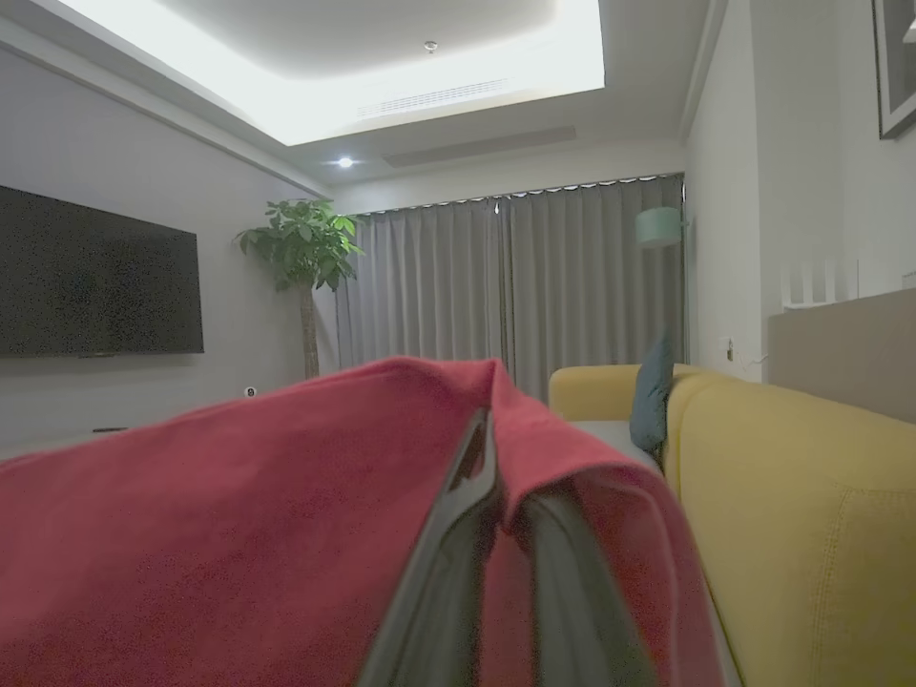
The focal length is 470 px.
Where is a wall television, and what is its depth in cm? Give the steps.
Pixel: (62, 267)
Edges: (61, 200), (64, 356)
Size in the image = sqrt((64 - 61)^2 + (356 - 200)^2) = 156 px
True size: about 72.0 cm
Distance = focal length * true size / size in the image = 470 * 72.0 / 156 = 216.9 cm
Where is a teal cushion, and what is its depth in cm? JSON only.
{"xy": [651, 396], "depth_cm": 183.5}
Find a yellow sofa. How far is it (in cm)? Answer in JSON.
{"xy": [844, 515], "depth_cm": 49.4}
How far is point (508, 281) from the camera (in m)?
3.900
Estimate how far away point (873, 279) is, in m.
1.424
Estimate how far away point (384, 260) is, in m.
4.159
